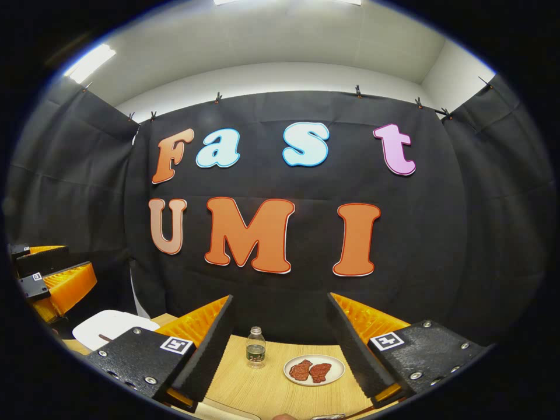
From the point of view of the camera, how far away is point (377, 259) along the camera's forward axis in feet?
1.99

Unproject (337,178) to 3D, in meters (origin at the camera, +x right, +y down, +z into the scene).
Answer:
(0.217, -0.134, 0.671)

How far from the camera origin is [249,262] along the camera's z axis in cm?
67.2

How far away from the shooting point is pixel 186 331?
7.5 centimetres

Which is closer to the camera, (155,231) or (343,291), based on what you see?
(343,291)

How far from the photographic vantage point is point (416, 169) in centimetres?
63.0

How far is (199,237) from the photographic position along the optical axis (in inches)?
28.19

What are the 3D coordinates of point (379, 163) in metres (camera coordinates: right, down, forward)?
(0.403, -0.215, 0.658)

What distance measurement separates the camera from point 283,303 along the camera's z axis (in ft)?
2.07

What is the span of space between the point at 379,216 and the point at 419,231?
20.4cm

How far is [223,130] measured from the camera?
769 mm

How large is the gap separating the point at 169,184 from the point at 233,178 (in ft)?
1.13

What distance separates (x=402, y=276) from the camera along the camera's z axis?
0.57 m

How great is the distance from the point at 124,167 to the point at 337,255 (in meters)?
1.21

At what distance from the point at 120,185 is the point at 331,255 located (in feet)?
3.70

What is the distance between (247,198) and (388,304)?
0.75 meters

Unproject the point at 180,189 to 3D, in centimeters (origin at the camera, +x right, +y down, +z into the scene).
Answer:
(-45.2, -10.9, 75.8)

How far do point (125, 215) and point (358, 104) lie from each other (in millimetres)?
1367

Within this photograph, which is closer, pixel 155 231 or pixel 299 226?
pixel 299 226

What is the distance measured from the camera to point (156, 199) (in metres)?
0.78
